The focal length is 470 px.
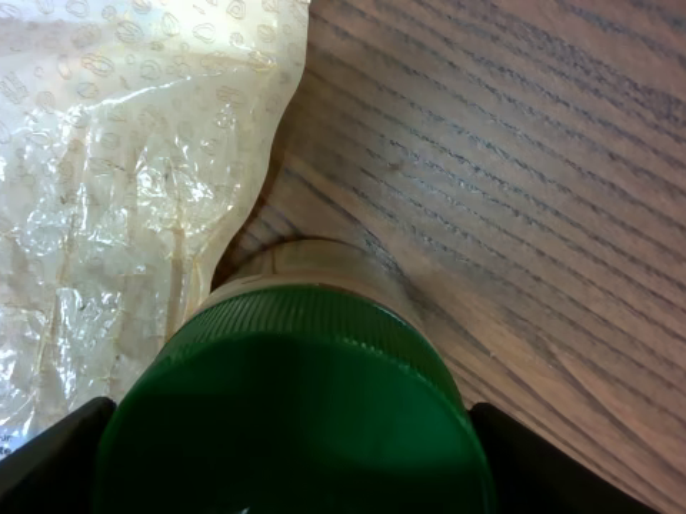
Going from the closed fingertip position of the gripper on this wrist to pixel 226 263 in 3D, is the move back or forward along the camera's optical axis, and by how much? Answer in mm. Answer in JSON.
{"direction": "forward", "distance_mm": 55}

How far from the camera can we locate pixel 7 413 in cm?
13.1

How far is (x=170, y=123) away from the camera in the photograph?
0.412ft

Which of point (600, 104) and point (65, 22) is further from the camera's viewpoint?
point (600, 104)

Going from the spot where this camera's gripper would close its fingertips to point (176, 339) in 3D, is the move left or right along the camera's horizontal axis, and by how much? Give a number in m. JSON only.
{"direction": "left", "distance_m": 0.020}

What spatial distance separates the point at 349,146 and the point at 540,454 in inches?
3.99

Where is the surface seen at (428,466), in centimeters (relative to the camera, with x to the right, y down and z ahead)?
(1.3, 3.2, 7.3)

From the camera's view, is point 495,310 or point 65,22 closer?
point 65,22

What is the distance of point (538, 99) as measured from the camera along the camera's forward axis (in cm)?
14.4

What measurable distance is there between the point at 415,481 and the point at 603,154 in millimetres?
120

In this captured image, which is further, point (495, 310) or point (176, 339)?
point (495, 310)

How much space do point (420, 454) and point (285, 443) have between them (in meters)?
0.02

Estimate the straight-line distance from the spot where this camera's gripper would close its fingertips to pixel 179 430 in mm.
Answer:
31

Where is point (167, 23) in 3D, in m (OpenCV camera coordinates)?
(-0.046, -0.062, 0.118)

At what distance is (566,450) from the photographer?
165mm

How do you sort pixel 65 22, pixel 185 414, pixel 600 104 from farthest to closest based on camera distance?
pixel 600 104 → pixel 65 22 → pixel 185 414

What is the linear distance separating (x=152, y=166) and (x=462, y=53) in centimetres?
9.7

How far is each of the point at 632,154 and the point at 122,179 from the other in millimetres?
153

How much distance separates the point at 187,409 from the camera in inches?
2.71

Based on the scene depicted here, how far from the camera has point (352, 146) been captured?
0.478 ft

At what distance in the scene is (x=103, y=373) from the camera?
134 millimetres

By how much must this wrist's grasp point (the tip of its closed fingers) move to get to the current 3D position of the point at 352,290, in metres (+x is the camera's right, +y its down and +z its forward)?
(0.010, -0.028, 0.001)

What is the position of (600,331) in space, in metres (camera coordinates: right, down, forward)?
(0.083, 0.024, 0.158)

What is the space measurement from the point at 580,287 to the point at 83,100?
0.528ft

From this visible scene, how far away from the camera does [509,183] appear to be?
148 mm

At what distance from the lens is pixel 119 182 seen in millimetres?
129

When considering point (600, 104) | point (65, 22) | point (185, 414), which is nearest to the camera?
point (185, 414)
